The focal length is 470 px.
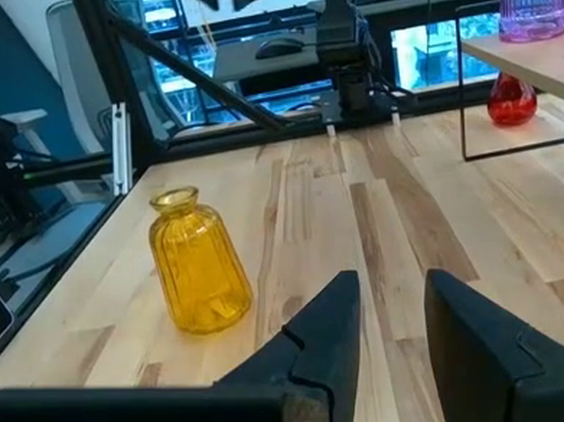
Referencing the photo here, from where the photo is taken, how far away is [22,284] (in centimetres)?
49.9

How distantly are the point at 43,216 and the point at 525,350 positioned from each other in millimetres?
3554

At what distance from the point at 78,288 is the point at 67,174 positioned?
40.5 cm

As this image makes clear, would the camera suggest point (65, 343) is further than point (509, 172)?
No

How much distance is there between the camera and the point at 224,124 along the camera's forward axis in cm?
89.5

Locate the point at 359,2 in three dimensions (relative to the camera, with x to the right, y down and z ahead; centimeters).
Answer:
(19.6, -52.3, 115.4)

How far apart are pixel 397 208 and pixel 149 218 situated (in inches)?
12.44

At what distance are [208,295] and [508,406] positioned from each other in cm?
32.8

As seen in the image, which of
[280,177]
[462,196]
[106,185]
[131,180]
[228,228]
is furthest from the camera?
[106,185]

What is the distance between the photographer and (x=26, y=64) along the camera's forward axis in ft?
11.025

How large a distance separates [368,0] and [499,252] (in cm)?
95.6

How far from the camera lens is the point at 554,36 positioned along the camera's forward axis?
420 millimetres

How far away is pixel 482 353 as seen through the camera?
0.066 meters

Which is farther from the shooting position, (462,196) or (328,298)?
(462,196)

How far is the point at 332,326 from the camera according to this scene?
0.076 meters

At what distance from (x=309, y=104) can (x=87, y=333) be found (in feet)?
1.988

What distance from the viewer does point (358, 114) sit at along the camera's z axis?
76.3 centimetres

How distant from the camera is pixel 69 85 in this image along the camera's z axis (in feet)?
5.682

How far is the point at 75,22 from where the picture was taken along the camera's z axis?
5.339 ft

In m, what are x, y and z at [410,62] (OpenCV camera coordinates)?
(0.319, -0.369, 1.132)

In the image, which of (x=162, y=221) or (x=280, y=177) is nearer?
(x=162, y=221)

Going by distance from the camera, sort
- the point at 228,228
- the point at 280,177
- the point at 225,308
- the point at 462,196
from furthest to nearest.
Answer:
1. the point at 280,177
2. the point at 228,228
3. the point at 462,196
4. the point at 225,308

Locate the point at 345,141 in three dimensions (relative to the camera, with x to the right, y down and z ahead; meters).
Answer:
(0.099, -0.106, 0.717)
